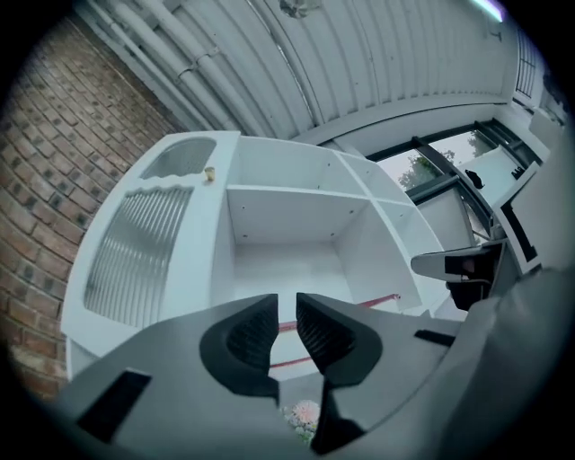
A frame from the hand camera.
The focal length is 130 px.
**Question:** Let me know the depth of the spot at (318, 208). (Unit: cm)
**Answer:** 38.7 centimeters

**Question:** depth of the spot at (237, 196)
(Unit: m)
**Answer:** 0.300 meters

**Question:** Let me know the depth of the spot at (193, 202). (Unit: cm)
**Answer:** 21.7 centimeters

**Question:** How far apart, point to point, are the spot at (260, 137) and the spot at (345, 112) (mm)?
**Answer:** 1116 millimeters

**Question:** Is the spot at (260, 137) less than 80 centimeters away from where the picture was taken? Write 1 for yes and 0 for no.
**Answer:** 0

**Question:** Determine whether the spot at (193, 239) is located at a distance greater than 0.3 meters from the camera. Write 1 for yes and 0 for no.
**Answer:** 0

